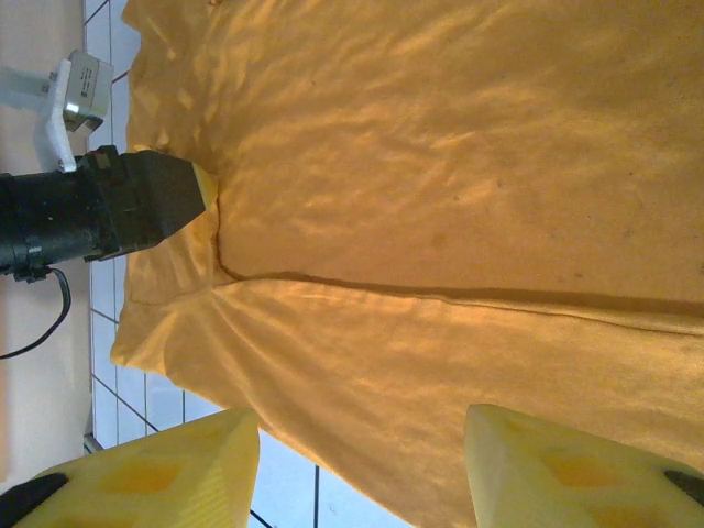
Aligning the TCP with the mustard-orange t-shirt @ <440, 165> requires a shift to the right.
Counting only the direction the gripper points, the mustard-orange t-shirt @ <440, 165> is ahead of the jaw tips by 5.5 inches.
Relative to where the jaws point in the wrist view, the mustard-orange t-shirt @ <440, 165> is 0.9 inches up.
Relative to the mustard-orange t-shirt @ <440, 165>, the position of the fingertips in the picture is lower.
